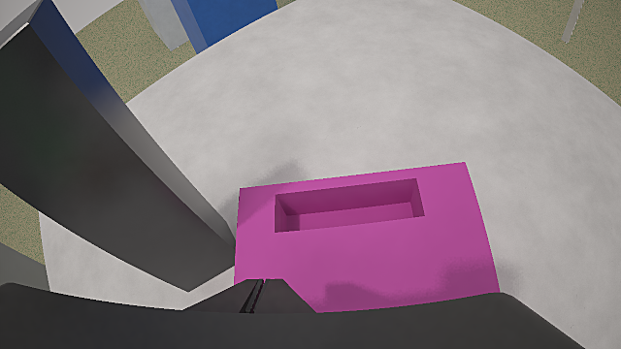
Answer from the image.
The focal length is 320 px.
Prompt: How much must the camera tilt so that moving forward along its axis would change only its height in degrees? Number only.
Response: 33

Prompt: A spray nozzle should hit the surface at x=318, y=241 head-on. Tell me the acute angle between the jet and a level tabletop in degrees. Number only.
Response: 90

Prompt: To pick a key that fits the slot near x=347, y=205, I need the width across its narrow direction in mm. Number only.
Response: 34

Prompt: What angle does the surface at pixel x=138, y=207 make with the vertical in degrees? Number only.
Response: 0

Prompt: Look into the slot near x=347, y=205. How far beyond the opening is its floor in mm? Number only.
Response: 43

